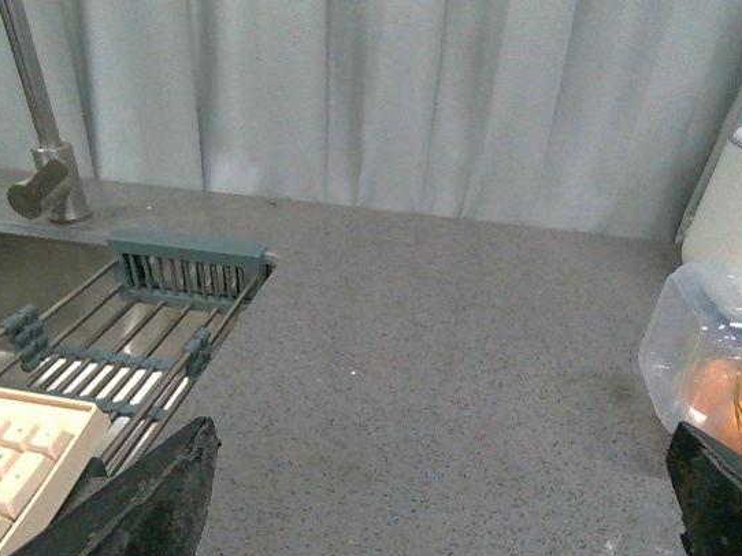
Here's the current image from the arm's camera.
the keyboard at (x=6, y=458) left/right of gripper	Left
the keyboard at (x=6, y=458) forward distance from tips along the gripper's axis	6 inches
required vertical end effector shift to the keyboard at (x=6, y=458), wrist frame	6 inches down
